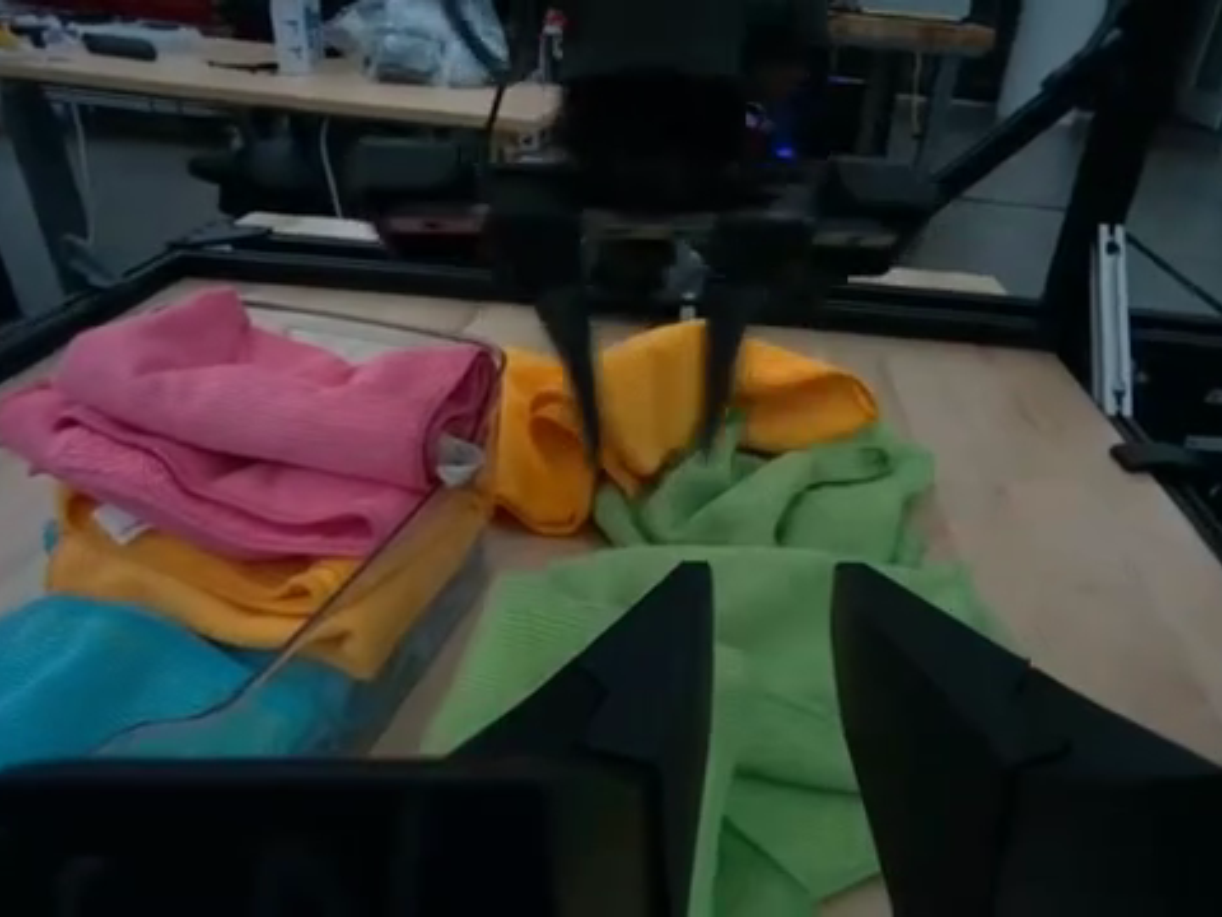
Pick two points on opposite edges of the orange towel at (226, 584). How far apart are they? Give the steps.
Physical size ≈ 14.5 cm
Opposite edges: (47, 584), (444, 584)
Apparent size = 444 - 47 = 397 px
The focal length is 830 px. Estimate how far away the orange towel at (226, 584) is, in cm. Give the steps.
Depth = focal length * physical size / apparent size = 830 * 14.5 / 397 = 30.3 cm
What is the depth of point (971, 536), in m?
0.452
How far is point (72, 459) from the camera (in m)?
0.287
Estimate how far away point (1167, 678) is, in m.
0.370
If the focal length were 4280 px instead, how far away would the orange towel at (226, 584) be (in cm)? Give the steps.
Depth = focal length * physical size / apparent size = 4280 * 14.5 / 397 = 156.3 cm
